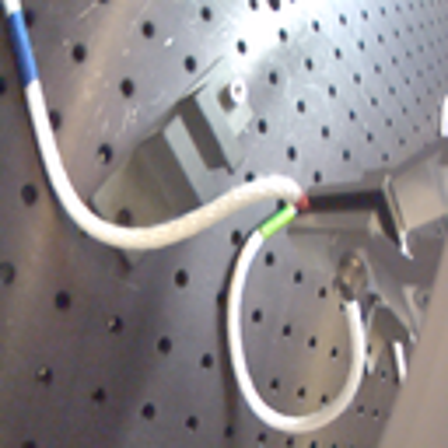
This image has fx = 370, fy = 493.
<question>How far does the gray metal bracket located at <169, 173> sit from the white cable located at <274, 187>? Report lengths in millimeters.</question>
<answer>43 millimeters</answer>
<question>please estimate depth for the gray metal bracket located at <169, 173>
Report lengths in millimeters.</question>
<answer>145 millimeters</answer>
